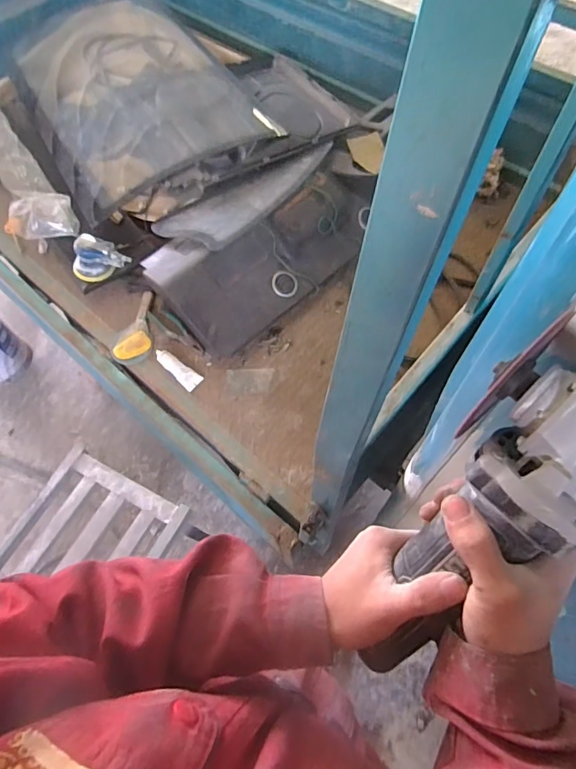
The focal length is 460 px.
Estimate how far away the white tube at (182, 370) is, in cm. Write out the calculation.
Endpoints: (156, 350), (195, 388)
Physical size ≈ 14.7 cm
Size in pixels = sqrt((195 - 156)^2 + (388 - 350)^2) = 54 px
Depth = focal length * physical size / size in pixels = 460 * 14.7 / 54 = 125.2 cm
